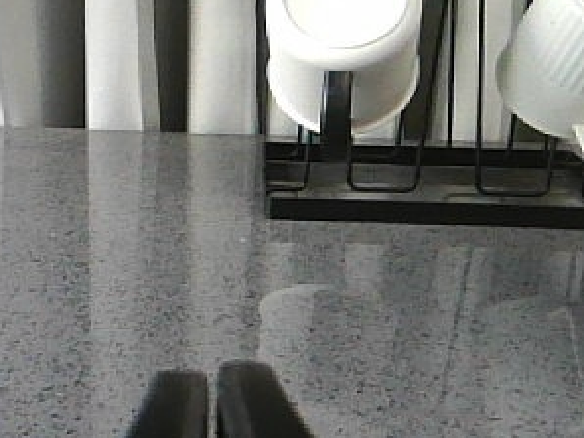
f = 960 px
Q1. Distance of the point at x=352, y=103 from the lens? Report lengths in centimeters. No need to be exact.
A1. Around 54 cm.

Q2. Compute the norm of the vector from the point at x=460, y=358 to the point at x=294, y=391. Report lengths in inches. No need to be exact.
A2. The distance is about 3 in.

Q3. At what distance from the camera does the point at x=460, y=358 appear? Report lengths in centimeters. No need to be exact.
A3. The depth is 43 cm.

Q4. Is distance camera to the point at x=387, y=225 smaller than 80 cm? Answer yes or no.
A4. yes

